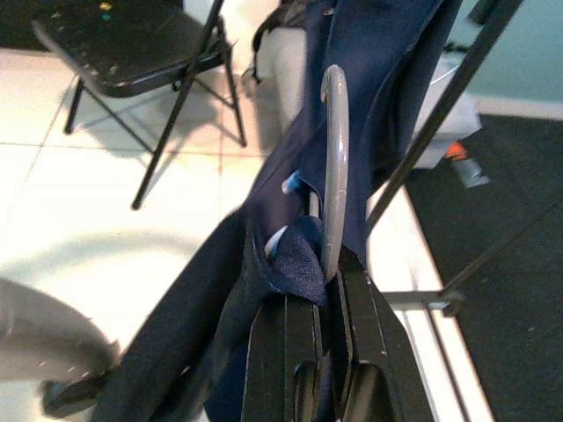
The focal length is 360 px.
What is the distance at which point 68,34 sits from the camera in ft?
2.723

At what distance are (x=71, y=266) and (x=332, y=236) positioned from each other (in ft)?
3.064

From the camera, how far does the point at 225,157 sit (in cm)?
110.1

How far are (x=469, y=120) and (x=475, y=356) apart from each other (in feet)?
1.839

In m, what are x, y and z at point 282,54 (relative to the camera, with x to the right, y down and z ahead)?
(0.007, -0.395, 0.919)

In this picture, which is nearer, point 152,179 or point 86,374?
point 86,374

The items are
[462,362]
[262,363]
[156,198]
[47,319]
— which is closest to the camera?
[262,363]

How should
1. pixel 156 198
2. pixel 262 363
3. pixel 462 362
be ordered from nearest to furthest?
pixel 262 363 → pixel 462 362 → pixel 156 198

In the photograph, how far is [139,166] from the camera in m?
1.048

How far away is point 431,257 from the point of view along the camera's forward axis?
3.194 feet

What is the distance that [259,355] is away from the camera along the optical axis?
0.067m

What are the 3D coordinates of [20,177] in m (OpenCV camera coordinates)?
(-0.712, -0.083, 0.976)

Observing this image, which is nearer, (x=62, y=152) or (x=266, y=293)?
(x=266, y=293)

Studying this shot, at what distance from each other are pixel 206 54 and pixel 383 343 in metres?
0.885

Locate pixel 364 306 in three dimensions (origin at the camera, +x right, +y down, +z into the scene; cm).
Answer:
(1.8, 2.1, 7.6)

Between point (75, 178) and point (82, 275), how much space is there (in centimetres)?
30.5

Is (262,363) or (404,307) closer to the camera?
(262,363)

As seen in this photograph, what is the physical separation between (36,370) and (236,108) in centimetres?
76.1

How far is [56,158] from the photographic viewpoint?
1.031 meters

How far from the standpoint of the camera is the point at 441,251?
38.73 inches

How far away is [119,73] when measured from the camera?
0.782 meters

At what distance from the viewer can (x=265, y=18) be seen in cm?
109.1
